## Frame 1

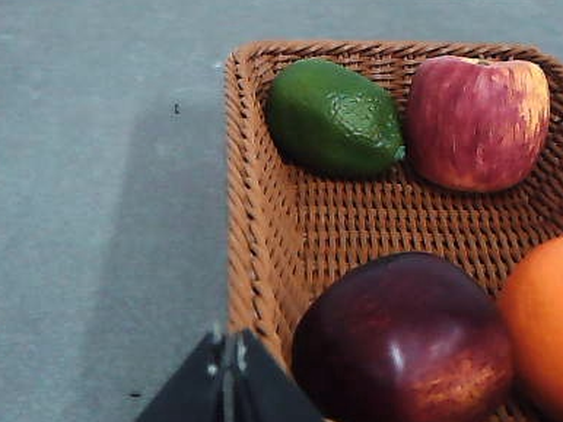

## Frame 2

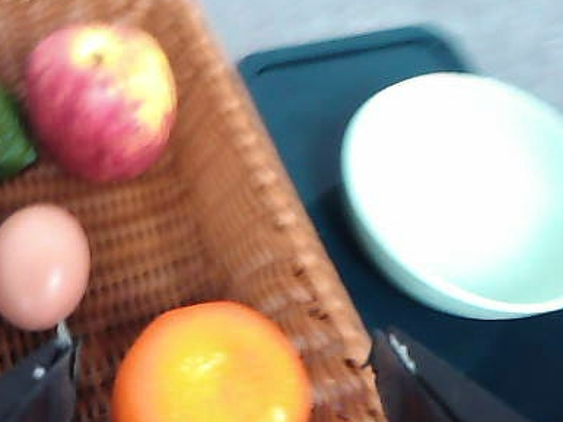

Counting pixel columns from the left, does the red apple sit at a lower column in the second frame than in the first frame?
yes
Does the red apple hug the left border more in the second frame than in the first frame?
yes
